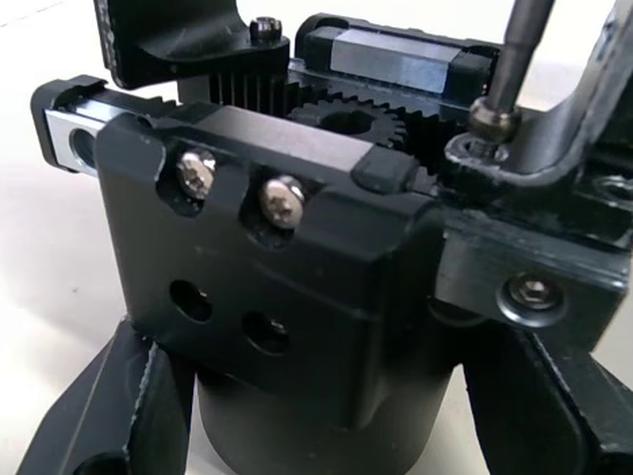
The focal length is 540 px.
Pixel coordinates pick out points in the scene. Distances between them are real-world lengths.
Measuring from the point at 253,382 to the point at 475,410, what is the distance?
3.8 centimetres

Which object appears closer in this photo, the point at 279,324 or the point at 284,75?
the point at 279,324

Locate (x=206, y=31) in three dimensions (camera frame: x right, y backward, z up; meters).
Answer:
(-0.016, -0.078, 0.030)

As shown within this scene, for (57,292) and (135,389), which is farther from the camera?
(57,292)

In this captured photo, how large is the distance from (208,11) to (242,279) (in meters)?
0.04

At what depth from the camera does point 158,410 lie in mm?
63

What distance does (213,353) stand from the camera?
6.3cm

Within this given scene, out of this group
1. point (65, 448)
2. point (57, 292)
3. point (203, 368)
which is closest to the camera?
point (65, 448)

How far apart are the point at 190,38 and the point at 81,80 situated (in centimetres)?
1.6

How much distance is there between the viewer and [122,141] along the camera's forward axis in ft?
0.18

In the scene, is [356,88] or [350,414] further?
[356,88]

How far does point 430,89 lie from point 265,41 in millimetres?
26

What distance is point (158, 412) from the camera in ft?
0.20

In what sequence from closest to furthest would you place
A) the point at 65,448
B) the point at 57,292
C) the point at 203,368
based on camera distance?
the point at 65,448 → the point at 203,368 → the point at 57,292

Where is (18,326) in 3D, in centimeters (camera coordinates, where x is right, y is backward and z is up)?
(-6.6, -11.3, -2.0)

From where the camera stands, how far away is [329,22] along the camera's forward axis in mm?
89

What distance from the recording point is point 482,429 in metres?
0.08

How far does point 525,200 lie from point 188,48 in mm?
49

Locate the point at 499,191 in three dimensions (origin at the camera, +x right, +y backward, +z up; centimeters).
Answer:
(1.9, -5.6, 0.5)

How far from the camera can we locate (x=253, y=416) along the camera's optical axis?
74 mm

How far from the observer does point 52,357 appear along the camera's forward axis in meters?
0.11

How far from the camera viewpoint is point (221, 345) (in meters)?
0.06
